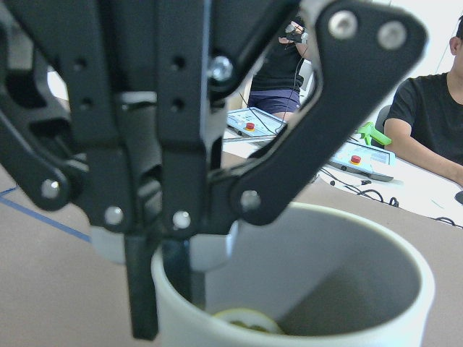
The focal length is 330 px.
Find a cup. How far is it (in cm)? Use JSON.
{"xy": [330, 275], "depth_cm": 16.3}
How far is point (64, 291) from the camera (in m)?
0.377
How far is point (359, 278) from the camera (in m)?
0.149
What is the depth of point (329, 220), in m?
0.159
